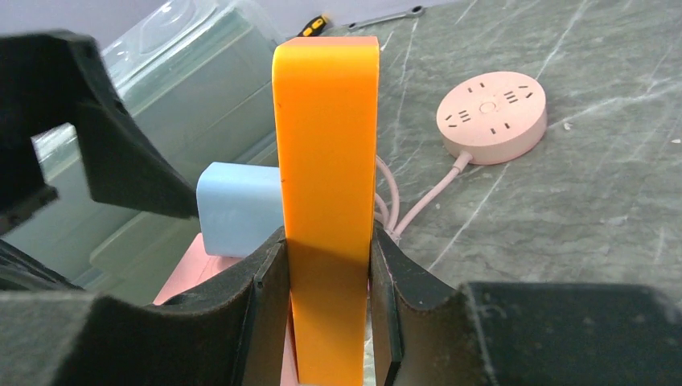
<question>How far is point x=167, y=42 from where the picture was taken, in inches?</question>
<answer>10.9 inches.</answer>
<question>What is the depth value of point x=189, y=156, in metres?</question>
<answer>0.309 metres.</answer>
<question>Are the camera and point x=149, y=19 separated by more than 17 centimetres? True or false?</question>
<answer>True.</answer>
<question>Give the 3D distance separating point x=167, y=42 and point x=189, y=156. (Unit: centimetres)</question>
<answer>9.4 centimetres.</answer>
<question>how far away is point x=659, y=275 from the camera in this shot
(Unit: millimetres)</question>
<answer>230 millimetres.</answer>
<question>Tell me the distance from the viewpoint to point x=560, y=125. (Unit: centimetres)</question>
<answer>32.5 centimetres.</answer>
